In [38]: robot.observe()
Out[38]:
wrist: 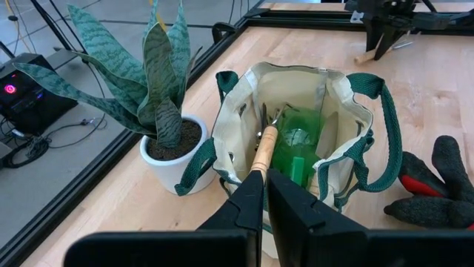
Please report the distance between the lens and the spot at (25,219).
147.3 cm
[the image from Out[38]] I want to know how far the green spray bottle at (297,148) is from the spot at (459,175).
15.8 cm
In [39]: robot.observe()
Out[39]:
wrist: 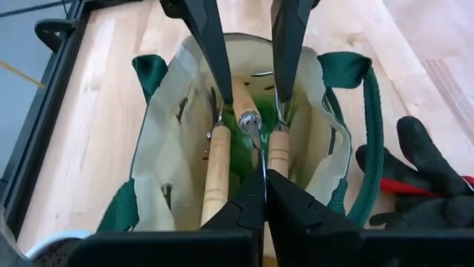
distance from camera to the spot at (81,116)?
36.2 cm
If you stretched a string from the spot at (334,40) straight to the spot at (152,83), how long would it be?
30.5 cm
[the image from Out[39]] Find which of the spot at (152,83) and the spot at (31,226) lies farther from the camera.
the spot at (31,226)
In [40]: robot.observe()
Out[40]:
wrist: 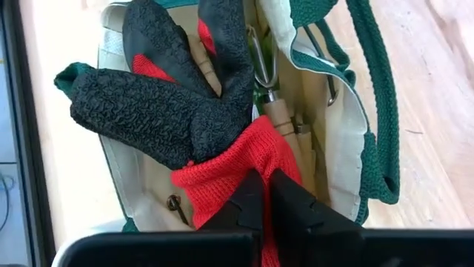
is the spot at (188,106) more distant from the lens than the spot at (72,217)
no
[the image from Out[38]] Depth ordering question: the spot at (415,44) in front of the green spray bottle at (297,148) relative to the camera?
no
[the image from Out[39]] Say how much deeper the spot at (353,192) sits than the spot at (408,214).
5.8 cm
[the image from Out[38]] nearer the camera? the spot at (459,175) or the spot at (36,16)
the spot at (459,175)
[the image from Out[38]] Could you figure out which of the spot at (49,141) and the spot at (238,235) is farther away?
the spot at (49,141)
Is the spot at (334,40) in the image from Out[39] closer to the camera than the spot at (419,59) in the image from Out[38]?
yes
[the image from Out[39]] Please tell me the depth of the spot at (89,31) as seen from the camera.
46.1 cm
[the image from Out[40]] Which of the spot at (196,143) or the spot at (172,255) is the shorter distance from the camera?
the spot at (172,255)
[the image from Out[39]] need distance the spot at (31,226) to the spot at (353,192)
37.8 cm
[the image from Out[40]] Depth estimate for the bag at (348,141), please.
10.4 cm
